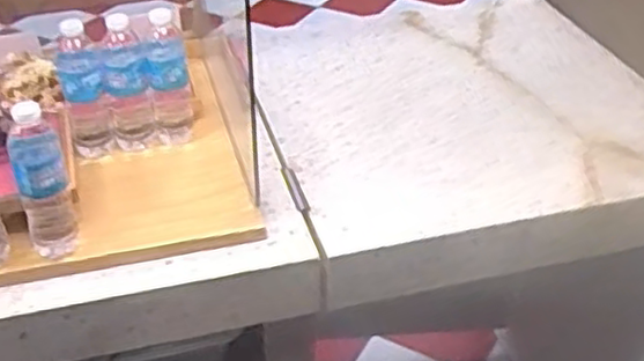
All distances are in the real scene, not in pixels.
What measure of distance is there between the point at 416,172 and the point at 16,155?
63.6cm

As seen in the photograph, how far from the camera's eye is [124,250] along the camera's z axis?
1141 mm

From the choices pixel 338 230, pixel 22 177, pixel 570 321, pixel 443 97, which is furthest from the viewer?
pixel 570 321

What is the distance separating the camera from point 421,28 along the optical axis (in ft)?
5.700

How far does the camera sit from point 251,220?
1156 mm

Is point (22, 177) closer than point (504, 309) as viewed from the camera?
Yes

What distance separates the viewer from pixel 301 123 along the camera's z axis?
4.959 feet

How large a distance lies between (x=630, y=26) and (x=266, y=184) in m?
0.875

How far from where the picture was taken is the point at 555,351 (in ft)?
7.639

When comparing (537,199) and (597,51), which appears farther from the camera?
(597,51)

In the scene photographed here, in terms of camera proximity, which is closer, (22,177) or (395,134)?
(22,177)

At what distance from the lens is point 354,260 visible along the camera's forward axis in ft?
3.758

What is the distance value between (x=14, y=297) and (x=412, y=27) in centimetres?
103.8

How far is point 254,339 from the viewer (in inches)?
48.08

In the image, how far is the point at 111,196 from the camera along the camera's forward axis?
1163 mm

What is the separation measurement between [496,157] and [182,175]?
1.715ft

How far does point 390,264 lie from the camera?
45.95 inches

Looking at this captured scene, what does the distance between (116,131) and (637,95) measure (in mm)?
978

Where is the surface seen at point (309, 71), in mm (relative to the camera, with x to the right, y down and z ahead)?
(-27, -231, 1705)

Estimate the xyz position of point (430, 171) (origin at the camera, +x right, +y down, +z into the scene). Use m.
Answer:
(0.182, -0.015, 1.354)

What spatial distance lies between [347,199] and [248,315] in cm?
25.4

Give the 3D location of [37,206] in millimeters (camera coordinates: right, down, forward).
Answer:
(-397, 36, 1115)

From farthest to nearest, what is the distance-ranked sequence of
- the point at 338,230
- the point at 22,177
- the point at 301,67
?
the point at 301,67, the point at 338,230, the point at 22,177
